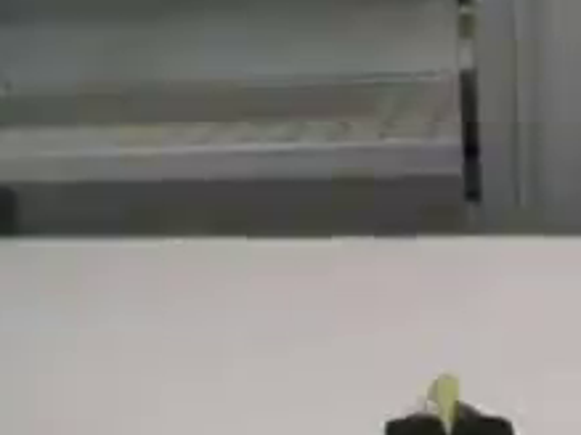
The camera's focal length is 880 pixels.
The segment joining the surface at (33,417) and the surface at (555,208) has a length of 1.19 m.
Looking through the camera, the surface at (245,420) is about 0.40 m away.
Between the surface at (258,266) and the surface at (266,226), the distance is 0.92 m.
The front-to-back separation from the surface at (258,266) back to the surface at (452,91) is 0.67 m.
